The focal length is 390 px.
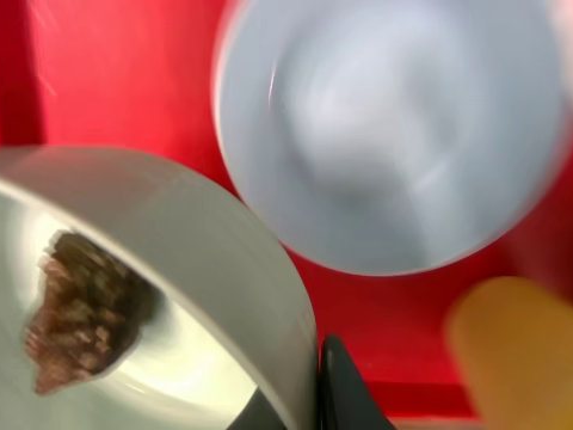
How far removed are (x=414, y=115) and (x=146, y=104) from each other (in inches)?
4.47

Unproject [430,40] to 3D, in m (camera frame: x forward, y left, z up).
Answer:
(0.154, -0.059, 0.072)

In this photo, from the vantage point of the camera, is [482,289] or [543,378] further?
[482,289]

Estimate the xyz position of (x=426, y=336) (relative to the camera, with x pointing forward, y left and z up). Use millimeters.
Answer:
(210, -78, -68)

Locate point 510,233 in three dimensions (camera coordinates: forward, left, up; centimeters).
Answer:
(18.7, -11.3, -0.9)

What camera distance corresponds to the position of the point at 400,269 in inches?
7.57

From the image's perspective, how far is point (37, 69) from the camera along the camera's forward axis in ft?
0.526

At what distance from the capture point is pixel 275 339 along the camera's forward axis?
0.071 metres

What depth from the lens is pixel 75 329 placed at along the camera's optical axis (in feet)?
0.367

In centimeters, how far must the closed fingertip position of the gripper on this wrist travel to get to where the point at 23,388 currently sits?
9.1

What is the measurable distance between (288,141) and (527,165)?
113 mm

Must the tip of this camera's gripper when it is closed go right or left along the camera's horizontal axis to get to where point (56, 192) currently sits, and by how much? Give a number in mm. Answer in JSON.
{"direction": "left", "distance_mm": 42}

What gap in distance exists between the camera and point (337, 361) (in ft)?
0.246

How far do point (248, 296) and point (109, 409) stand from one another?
91 millimetres

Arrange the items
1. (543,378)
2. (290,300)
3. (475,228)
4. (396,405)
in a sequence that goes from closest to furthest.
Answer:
(290,300) < (543,378) < (475,228) < (396,405)

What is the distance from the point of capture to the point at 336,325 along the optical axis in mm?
206

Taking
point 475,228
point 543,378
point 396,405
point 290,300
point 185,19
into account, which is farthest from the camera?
point 396,405

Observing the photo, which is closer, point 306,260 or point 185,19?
point 185,19

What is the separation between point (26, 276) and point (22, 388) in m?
0.034

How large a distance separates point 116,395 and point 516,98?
19.5 cm

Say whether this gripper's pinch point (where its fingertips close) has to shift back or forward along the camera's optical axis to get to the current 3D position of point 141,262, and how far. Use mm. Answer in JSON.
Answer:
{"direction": "back", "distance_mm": 35}

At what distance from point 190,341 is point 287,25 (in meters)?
0.122

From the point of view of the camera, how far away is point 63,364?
0.113 m

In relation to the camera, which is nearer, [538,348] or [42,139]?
[538,348]

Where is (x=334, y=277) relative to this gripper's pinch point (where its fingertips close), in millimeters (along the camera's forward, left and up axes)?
(101, -18, 2)

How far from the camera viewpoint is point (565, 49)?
15.3 cm

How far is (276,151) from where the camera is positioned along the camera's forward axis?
0.563ft
